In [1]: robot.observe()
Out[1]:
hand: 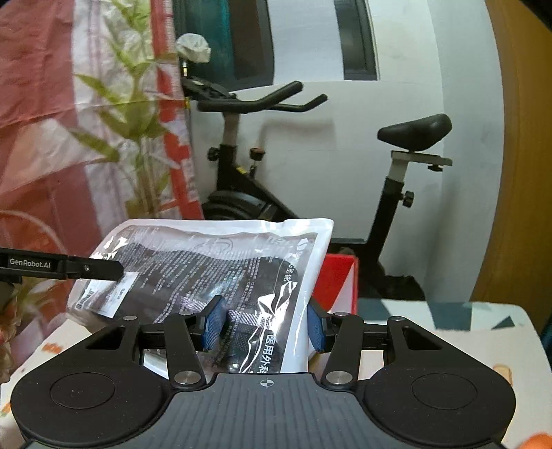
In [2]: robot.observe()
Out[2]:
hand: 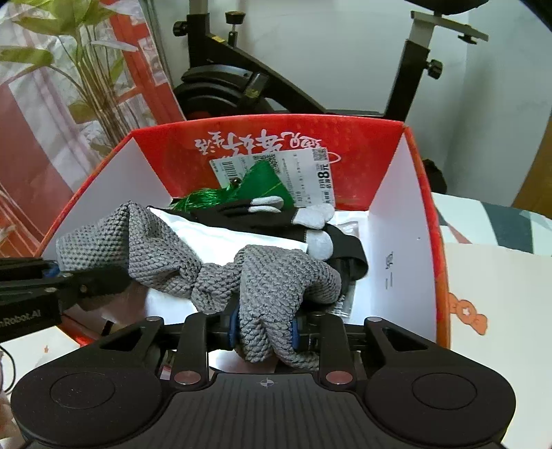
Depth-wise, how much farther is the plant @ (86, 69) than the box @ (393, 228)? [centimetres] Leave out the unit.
17.0
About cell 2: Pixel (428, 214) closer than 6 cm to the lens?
Nope.
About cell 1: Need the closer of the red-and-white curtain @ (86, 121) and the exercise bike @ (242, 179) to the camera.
red-and-white curtain
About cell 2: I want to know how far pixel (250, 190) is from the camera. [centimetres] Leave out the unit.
23.0
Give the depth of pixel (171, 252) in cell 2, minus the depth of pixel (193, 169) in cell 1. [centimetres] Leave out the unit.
-66.3
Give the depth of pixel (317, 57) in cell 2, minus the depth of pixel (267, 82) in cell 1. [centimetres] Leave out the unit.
-35.8
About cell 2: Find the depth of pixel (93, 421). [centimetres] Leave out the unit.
3.4
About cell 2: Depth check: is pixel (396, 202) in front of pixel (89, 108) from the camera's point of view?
Yep.
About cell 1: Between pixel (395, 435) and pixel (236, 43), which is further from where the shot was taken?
pixel (236, 43)
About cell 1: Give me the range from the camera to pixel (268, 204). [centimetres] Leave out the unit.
91.5
